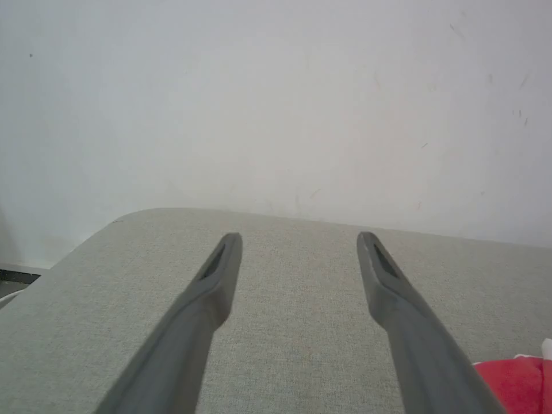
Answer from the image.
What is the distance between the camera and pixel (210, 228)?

The camera's distance to pixel (210, 228) comes out to 43.1 centimetres.

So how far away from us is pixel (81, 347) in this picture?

Looking through the camera, pixel (81, 347) is about 25.1 centimetres away.

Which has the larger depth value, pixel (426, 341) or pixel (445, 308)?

Between pixel (426, 341) and pixel (445, 308), the one lying at greater depth is pixel (445, 308).

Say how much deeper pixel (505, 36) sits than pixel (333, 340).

In this image, pixel (505, 36) is behind pixel (333, 340) by roughly 16.5 centimetres.

